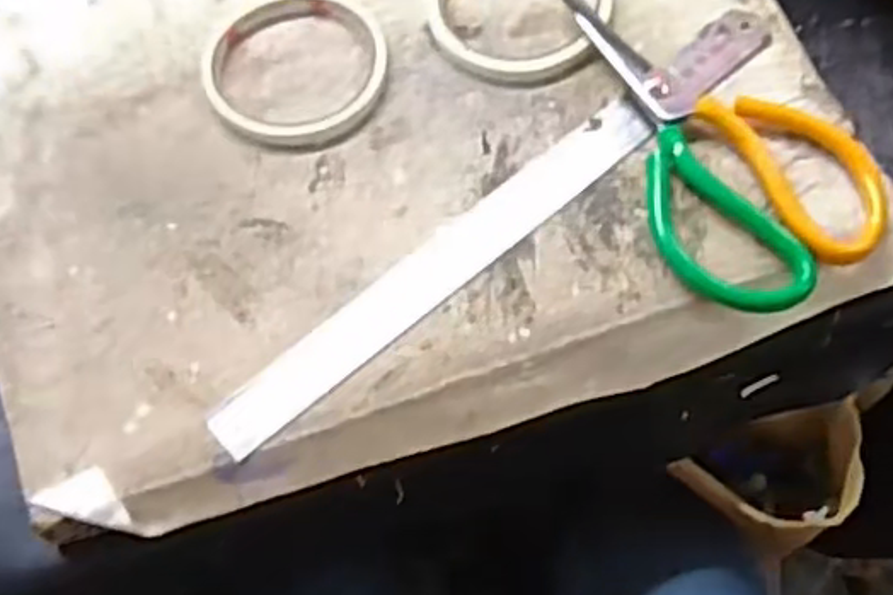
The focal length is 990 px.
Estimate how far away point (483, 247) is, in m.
0.44
